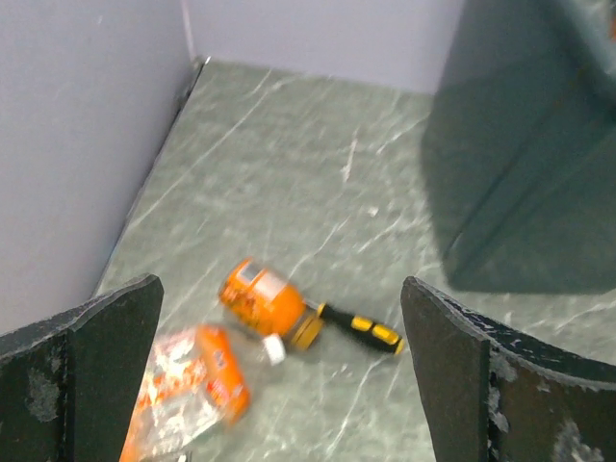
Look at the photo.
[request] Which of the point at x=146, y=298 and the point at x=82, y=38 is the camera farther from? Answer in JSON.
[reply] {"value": "point at x=82, y=38"}
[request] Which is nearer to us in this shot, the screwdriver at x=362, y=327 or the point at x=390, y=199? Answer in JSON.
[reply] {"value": "screwdriver at x=362, y=327"}
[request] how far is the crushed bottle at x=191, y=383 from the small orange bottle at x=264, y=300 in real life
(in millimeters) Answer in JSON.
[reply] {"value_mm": 111}
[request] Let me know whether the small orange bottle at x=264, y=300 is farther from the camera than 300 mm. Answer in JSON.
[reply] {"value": true}
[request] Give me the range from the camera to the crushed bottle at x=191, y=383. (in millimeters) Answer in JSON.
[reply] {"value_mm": 394}
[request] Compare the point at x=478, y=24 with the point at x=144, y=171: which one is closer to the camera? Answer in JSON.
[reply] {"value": "point at x=478, y=24"}
